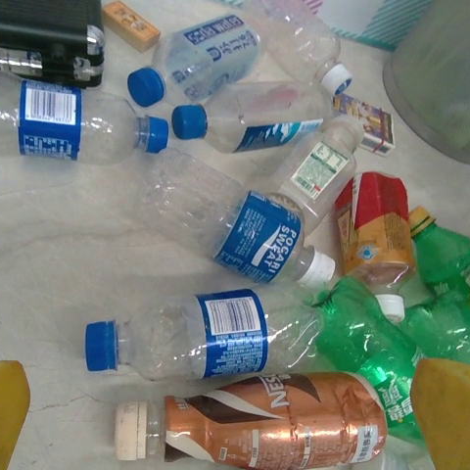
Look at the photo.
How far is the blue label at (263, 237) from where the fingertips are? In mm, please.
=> 190mm
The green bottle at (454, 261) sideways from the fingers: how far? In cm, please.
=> right: 21.5cm
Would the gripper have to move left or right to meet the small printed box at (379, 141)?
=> right
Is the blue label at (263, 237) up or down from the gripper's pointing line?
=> down
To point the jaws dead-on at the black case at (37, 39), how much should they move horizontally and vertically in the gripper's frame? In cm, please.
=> left: 13.8cm; up: 8.0cm
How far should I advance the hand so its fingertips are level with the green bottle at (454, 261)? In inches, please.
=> 9.1in
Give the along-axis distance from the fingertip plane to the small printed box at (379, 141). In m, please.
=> 0.377m
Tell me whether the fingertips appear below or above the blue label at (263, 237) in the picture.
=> below
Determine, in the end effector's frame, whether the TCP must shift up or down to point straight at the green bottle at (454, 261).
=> down
